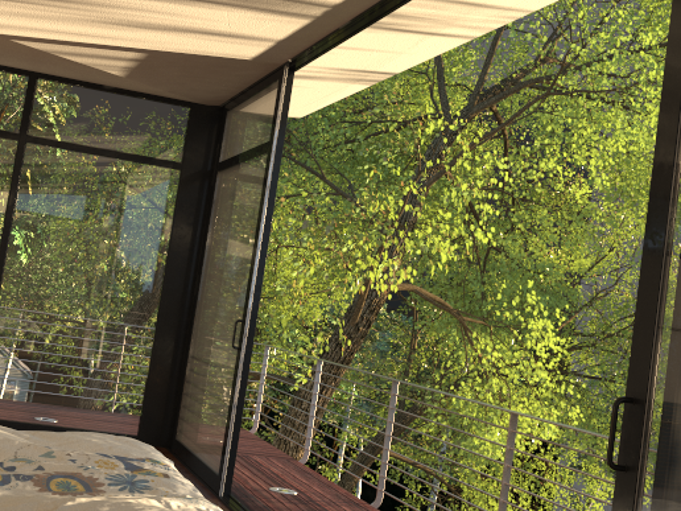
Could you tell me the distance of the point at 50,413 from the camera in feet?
26.7

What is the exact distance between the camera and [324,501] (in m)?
7.01

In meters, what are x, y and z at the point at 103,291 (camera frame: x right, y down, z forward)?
(-1.68, 0.25, 8.25)

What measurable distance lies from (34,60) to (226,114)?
1598mm

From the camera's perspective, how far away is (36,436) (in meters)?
3.66

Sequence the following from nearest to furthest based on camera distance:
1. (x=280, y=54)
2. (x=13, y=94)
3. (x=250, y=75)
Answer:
(x=280, y=54)
(x=250, y=75)
(x=13, y=94)

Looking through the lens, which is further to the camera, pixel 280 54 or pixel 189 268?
pixel 189 268

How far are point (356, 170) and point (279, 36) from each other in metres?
11.2

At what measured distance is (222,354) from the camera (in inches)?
279

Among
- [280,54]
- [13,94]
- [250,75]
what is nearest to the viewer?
[280,54]

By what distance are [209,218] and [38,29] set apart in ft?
8.92

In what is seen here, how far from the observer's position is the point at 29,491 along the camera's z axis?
9.00 ft

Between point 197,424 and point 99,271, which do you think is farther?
point 99,271

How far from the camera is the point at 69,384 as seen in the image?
8.17 meters

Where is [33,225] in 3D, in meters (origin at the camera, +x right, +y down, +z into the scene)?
(-2.15, -0.21, 8.11)

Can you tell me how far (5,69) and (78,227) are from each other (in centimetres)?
122

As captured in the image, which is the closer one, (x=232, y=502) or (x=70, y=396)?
(x=232, y=502)

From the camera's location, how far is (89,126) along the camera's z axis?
27.0 ft

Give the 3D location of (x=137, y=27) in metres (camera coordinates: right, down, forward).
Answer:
(-0.99, -1.12, 5.63)

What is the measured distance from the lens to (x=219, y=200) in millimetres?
7956

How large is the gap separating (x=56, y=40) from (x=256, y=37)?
41.1 inches

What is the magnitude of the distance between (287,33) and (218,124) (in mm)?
2756

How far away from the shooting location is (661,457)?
2611mm
